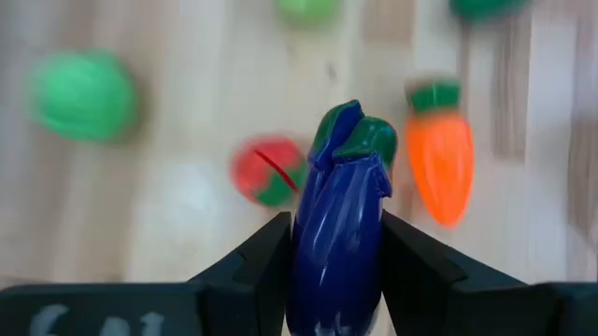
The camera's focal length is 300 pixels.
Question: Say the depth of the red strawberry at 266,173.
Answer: 6.8 in.

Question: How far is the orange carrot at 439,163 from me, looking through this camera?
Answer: 7.1 in.

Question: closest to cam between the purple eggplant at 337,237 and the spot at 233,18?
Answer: The purple eggplant at 337,237.

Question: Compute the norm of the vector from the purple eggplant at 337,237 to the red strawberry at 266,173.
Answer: 3.7 in.

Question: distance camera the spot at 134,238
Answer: 8.1 in.

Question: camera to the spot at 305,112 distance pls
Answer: 8.5 in.

